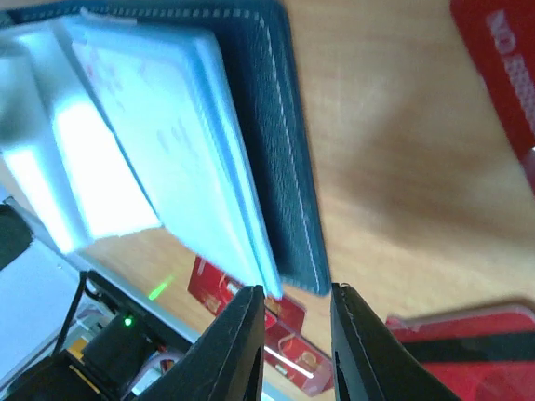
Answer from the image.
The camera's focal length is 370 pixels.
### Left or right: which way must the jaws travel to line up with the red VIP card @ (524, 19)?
right

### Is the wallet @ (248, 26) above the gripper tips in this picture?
Yes.

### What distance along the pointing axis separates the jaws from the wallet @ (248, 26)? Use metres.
About 0.013 m.

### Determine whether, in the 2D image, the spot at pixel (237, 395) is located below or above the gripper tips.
In the 2D image, the spot at pixel (237, 395) is below the gripper tips.

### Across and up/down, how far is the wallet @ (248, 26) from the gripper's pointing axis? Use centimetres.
Shift 1.1 cm to the left and 6.7 cm up.

